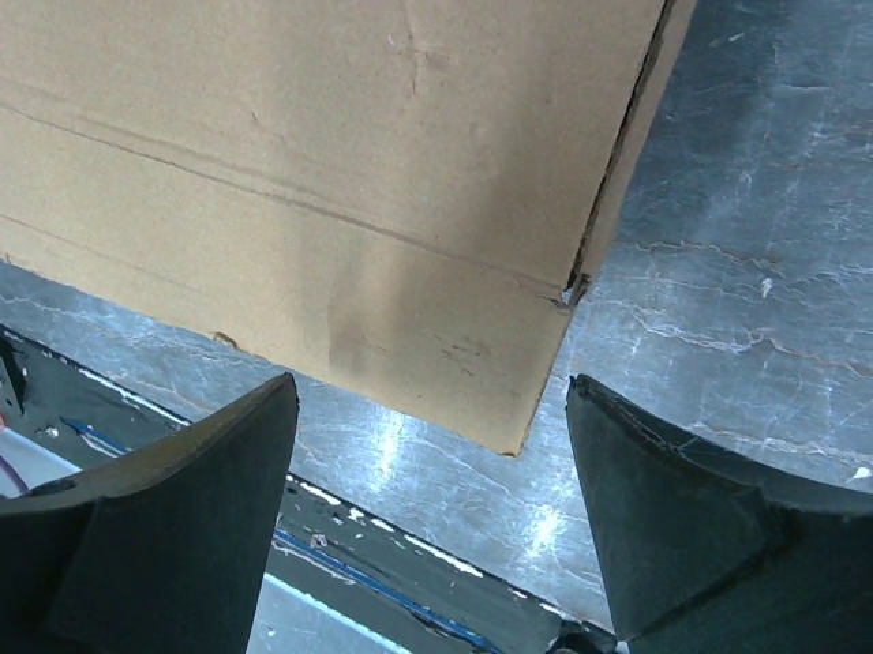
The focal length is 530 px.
Operator: To grab the cardboard @ 368,191, do I steer left or right?
Robot: left
Operator: How deep is the cardboard @ 368,191 relative to the fingertips, in the gripper's pointing direction? [centimetres] Digits only.
Robot: 2.2
